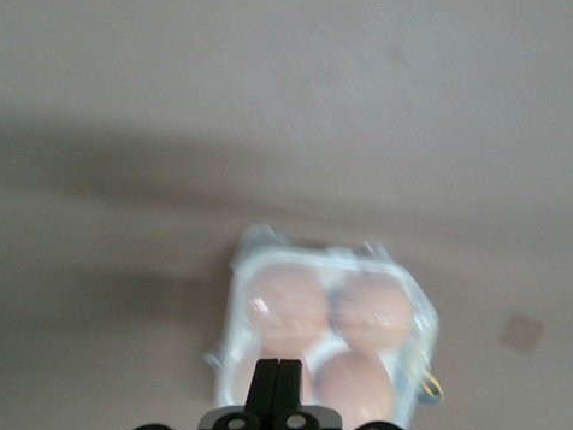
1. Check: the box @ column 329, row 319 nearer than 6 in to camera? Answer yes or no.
no
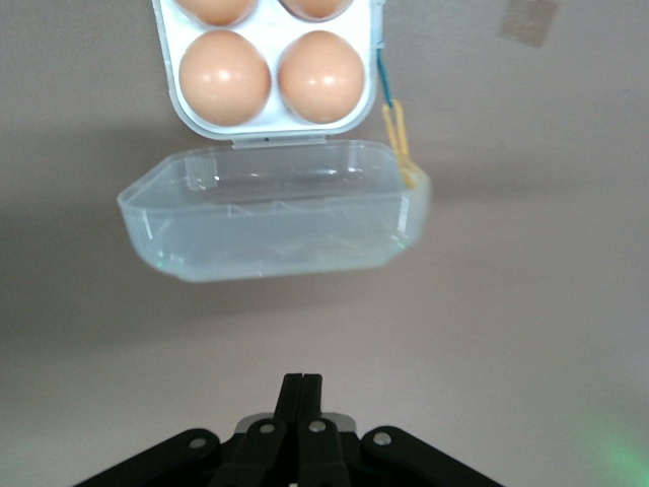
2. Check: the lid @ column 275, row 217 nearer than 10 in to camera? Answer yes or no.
yes
